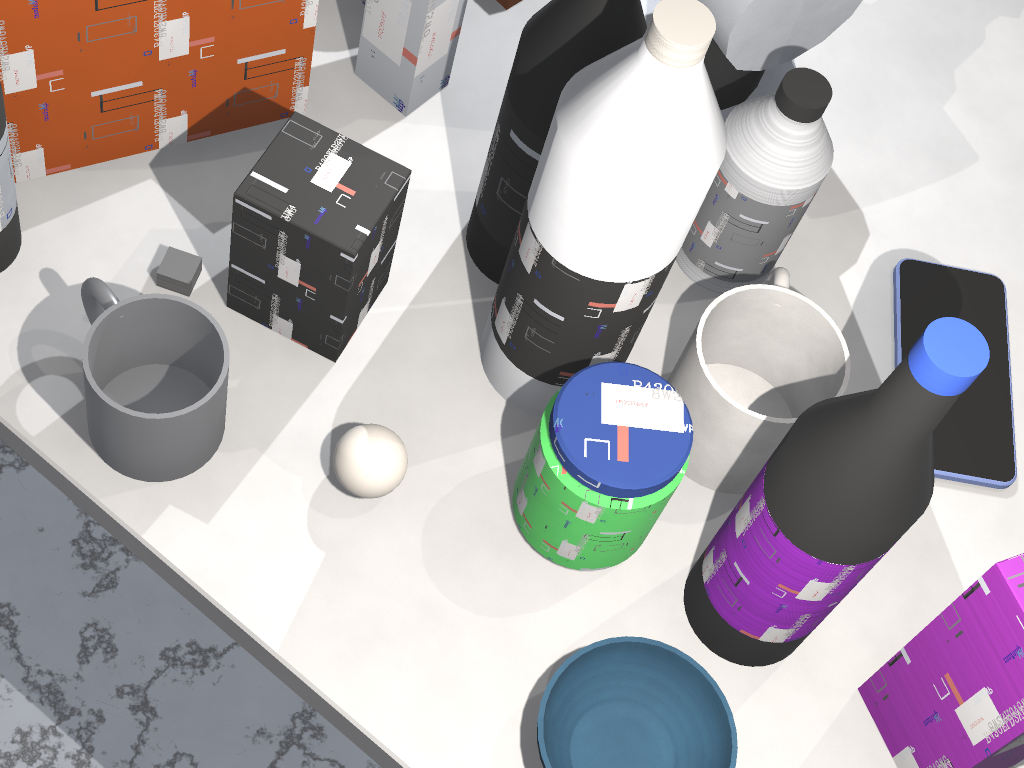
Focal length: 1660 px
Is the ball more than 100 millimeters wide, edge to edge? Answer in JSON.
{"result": false}
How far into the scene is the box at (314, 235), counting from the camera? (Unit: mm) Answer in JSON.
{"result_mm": 904}
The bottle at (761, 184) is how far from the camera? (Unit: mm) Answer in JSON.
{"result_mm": 980}
